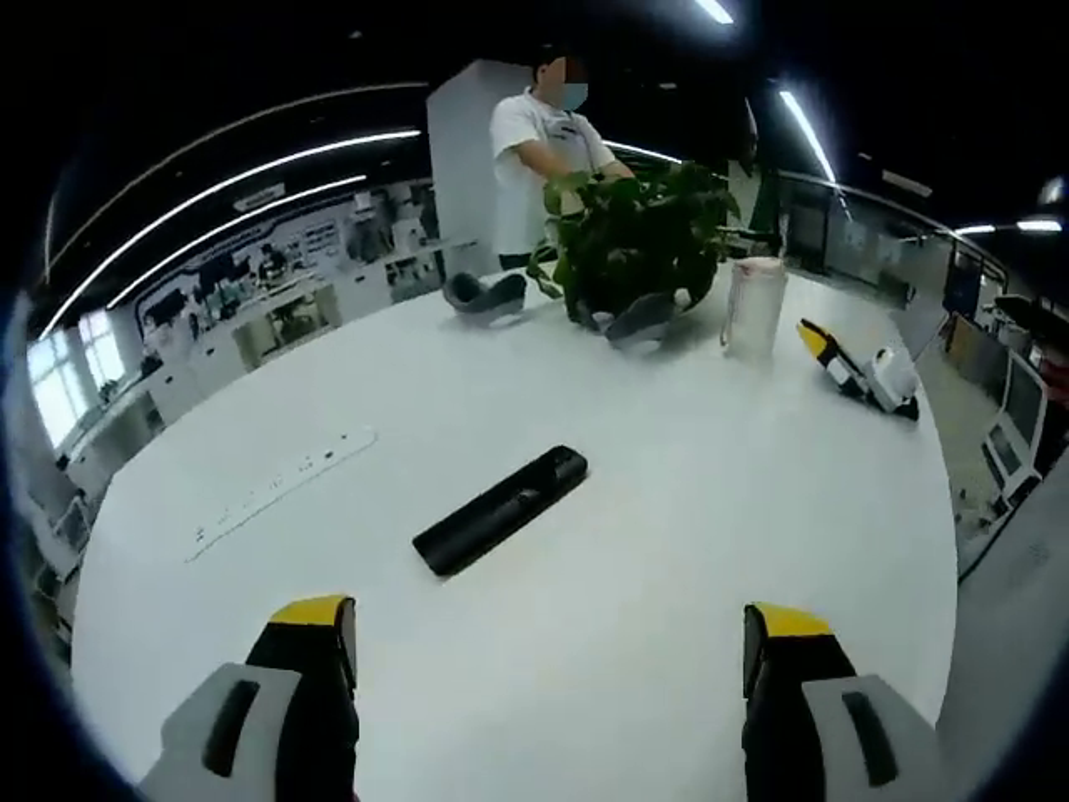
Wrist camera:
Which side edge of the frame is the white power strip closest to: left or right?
left
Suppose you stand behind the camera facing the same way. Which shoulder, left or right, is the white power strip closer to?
left
